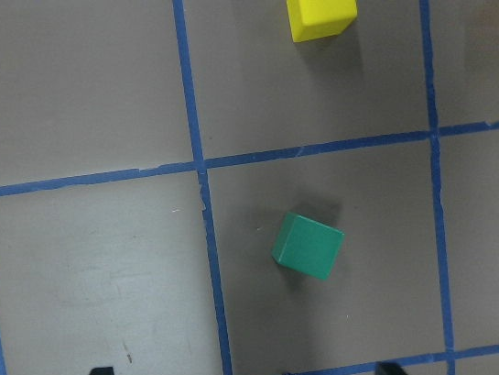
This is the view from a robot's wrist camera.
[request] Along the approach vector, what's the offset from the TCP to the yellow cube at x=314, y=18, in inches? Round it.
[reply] 9 in
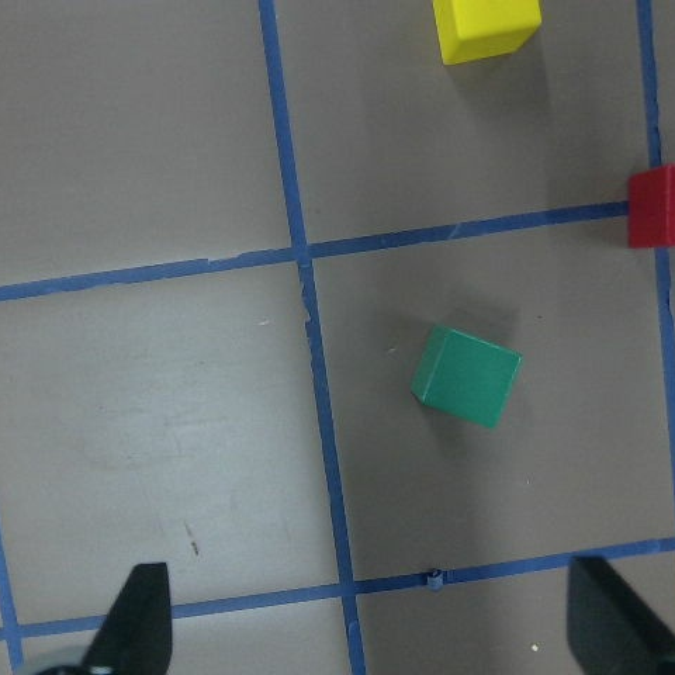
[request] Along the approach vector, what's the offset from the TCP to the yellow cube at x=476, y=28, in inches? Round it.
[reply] 9 in
